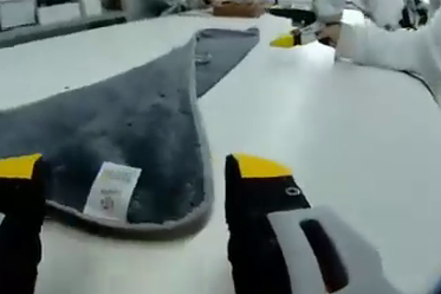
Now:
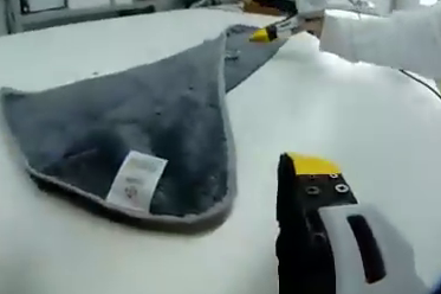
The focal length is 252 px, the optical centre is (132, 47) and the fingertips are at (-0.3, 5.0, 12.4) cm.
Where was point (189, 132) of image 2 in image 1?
[163, 140]
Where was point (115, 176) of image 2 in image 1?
[90, 188]
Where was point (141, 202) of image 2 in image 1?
[117, 212]
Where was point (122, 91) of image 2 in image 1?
[94, 104]
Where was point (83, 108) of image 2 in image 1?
[57, 123]
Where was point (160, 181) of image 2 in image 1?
[135, 191]
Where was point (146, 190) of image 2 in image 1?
[122, 200]
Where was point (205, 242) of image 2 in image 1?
[186, 247]
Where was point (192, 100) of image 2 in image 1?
[163, 108]
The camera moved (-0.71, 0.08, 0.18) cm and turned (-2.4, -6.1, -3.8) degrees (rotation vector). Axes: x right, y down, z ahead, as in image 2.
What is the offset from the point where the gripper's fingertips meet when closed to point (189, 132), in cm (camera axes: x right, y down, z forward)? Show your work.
In image 1: (163, 140)
Lens distortion: small
With the camera's turn undone = (163, 140) rotated by (2.4, 6.1, 3.8) degrees = (184, 132)
Shift in x = 184 - 189 = -5 px, too small to triangulate
Estimated depth ~ 22.2 cm
Right of the camera ~ 5.3 cm
Down from the camera ~ 7.9 cm
From the fingertips = (right, down, depth) - fingertips = (5.3, 7.9, 22.2) - (-0.3, 5.0, 12.4) = (5.6, 2.9, 9.8) cm
Between the fingers? no
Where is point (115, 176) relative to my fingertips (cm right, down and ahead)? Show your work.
In image 1: (90, 188)
Lens distortion: too large to triangulate
Estimated depth ~ 16.5 cm
Right of the camera ~ -1.3 cm
Down from the camera ~ 9.3 cm
From the fingertips = (right, down, depth) - fingertips = (-1.3, 9.3, 16.5) - (-0.3, 5.0, 12.4) = (-1.0, 4.3, 4.1) cm
Between the fingers? no
